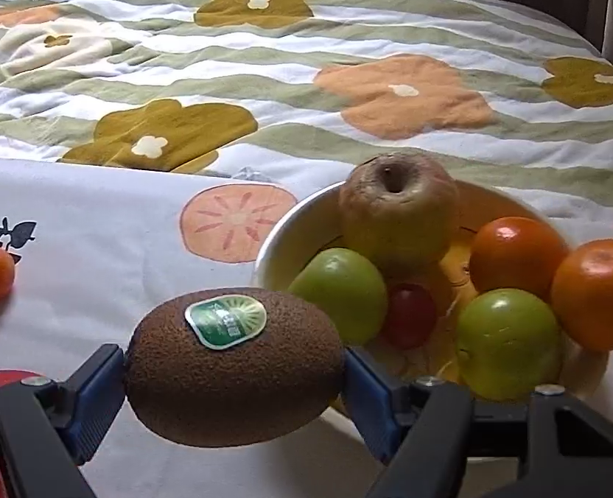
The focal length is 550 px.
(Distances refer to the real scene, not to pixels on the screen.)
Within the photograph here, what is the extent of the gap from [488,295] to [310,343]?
16.1 cm

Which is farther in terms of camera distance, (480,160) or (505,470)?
(480,160)

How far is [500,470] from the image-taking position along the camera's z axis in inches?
8.65

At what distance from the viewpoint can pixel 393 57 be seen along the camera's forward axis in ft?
3.136

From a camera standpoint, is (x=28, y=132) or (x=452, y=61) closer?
(x=28, y=132)

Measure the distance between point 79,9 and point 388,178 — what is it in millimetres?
1121

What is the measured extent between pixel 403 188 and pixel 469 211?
72mm

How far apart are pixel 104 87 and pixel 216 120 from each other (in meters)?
0.269

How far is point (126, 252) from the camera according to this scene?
0.348 m

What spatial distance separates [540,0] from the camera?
4.260ft

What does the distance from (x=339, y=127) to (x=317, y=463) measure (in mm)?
604

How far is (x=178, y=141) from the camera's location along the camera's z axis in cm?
76.4

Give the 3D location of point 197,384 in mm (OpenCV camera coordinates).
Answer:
(-24, 31, 119)

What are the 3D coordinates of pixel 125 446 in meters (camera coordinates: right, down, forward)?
(-0.087, 0.099, 0.251)

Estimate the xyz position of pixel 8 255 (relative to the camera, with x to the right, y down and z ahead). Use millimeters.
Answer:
(-189, 6, 315)

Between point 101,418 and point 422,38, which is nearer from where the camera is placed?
point 101,418

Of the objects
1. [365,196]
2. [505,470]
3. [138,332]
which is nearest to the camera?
[138,332]

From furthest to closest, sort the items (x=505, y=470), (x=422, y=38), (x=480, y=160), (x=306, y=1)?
(x=306, y=1) → (x=422, y=38) → (x=480, y=160) → (x=505, y=470)

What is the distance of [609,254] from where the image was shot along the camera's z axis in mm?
245

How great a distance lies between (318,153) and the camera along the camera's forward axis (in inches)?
29.03

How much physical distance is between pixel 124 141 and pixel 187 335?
2.378ft

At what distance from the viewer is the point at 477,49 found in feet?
3.237

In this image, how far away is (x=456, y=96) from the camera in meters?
0.866
